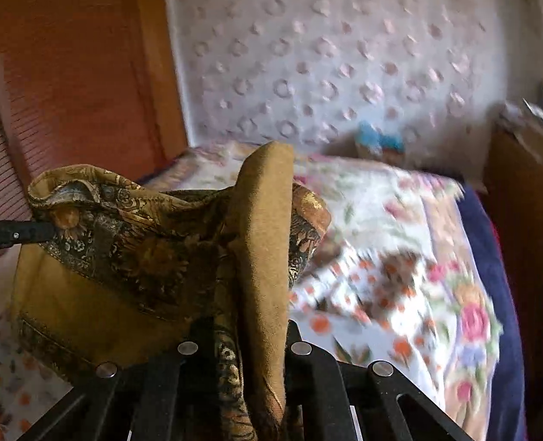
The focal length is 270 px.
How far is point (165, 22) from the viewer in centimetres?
152.6

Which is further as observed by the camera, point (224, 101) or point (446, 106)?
point (224, 101)

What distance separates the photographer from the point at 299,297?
0.548 meters

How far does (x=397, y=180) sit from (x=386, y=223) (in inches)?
12.99

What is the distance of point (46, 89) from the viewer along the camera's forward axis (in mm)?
607

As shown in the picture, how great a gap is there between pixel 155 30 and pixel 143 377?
2191mm

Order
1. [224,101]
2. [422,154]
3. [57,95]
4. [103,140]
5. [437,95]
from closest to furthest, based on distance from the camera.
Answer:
1. [57,95]
2. [103,140]
3. [437,95]
4. [422,154]
5. [224,101]

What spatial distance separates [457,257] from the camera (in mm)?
674

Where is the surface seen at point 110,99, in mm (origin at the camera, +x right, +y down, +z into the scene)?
(-669, -530, 911)

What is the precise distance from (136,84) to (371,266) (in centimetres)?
121.7

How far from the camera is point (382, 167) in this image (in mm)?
1159

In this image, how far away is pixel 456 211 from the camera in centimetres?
86.5

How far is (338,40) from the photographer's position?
136.3cm

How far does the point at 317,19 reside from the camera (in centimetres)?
131.5

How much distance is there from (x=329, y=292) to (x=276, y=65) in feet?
5.118

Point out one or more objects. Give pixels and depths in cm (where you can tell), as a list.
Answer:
- cloth [142,264]
- wooden wardrobe [43,79]: 58.0 cm

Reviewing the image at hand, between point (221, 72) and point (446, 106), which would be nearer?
point (446, 106)

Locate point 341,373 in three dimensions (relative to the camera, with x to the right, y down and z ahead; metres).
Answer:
(0.022, 0.045, 0.069)
